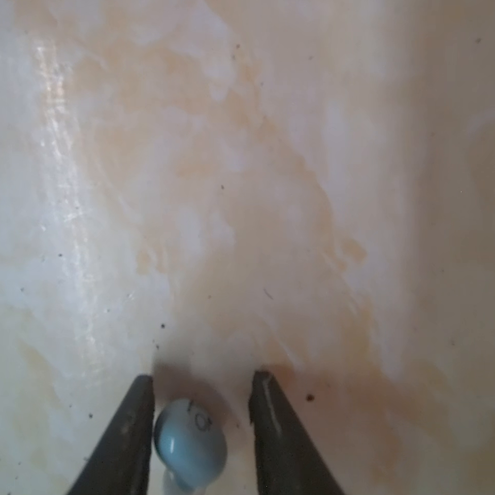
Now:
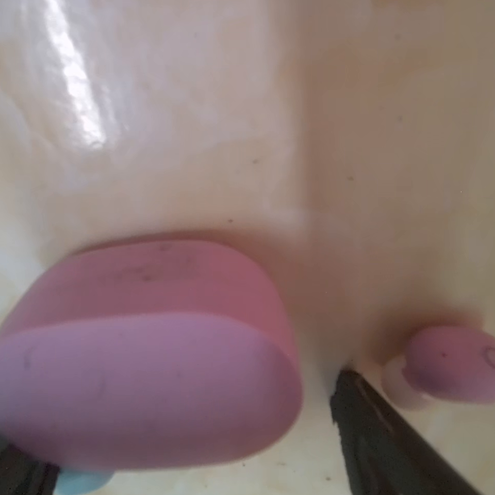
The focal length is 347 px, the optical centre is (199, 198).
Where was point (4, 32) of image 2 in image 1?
out of view
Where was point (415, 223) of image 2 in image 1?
out of view
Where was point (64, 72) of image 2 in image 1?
out of view
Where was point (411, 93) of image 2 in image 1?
out of view
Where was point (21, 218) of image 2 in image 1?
out of view
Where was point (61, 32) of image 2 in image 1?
out of view
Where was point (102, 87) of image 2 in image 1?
out of view
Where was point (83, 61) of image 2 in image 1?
out of view
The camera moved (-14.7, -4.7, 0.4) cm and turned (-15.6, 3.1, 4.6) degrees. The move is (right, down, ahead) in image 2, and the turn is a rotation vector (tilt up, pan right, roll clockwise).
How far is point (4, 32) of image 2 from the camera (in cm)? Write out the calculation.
Match in image 1: out of view, so can't triangulate
Estimated depth ≈ 5.8 cm
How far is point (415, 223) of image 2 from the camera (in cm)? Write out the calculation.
Match in image 1: out of view, so can't triangulate
Estimated depth ≈ 7.4 cm
